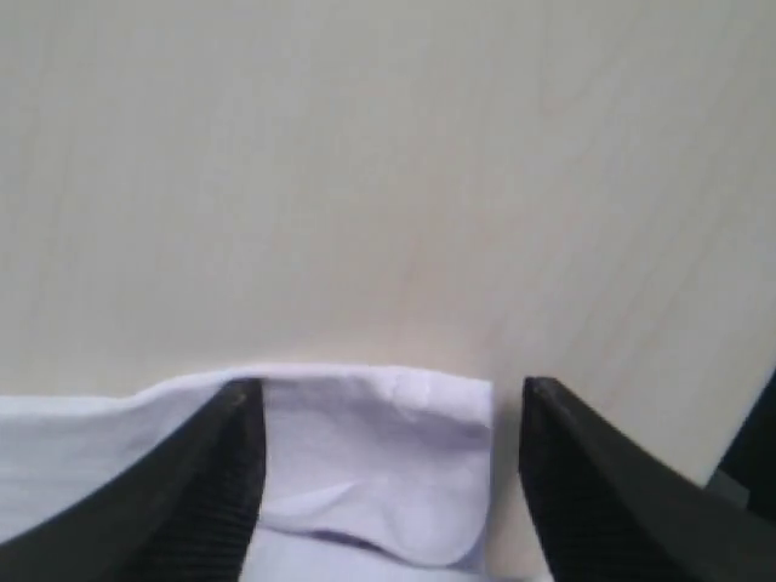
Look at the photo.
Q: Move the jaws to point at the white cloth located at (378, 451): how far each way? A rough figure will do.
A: In its own frame, the gripper should go toward the white cloth located at (378, 451) by 0.00 meters to the left and 0.01 meters down.
